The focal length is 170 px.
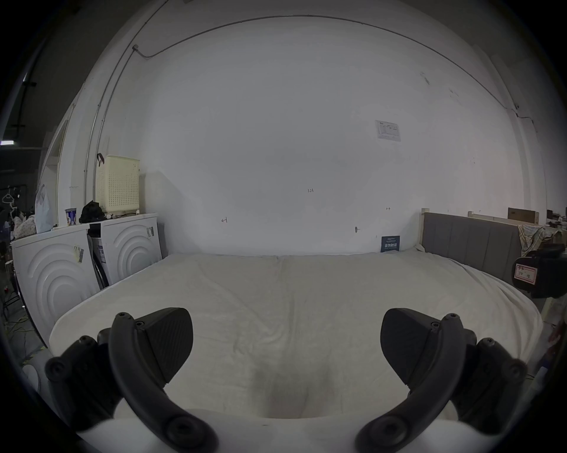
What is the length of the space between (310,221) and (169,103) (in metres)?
1.773

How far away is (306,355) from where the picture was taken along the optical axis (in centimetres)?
33.7

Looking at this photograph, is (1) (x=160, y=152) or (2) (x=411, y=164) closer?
(2) (x=411, y=164)

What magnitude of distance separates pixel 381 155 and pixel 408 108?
62.9cm

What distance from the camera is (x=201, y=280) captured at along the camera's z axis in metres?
0.743

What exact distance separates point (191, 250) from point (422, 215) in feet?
6.343

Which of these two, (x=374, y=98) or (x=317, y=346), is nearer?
(x=317, y=346)

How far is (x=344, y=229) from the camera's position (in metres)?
1.175

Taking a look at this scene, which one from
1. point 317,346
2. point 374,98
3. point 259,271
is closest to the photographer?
point 317,346

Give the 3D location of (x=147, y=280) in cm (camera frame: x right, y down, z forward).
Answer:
(-70.3, 27.9, 65.4)

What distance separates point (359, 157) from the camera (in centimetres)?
109.4

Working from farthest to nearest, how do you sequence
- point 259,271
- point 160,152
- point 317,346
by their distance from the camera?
point 160,152 → point 259,271 → point 317,346

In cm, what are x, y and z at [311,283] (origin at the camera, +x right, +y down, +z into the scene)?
(12.4, 25.6, 73.1)

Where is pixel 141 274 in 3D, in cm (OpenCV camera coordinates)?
(-82.1, 27.3, 71.5)

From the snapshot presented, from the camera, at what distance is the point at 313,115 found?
3.498 ft

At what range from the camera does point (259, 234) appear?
1.222m

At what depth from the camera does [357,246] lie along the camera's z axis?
1184 millimetres

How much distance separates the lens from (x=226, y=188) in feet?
3.907

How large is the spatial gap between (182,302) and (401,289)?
90.4cm

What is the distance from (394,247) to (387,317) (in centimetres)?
137.7

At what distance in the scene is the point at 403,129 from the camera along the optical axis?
1.018m

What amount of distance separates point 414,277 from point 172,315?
3.084 ft

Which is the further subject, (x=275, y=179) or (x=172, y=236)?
(x=172, y=236)
